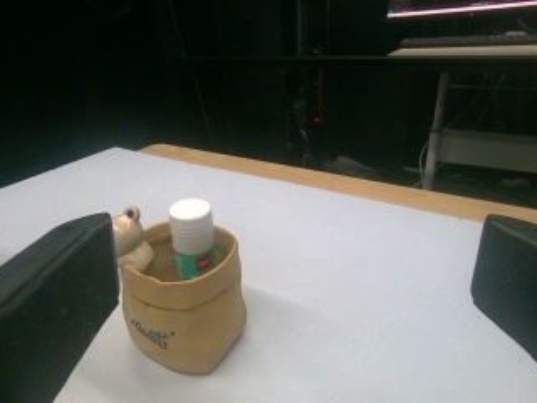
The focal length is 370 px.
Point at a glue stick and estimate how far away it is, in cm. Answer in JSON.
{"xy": [190, 212], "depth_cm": 21.4}
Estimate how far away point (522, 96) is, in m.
1.63
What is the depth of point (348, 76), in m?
1.92
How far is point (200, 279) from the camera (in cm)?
20.3
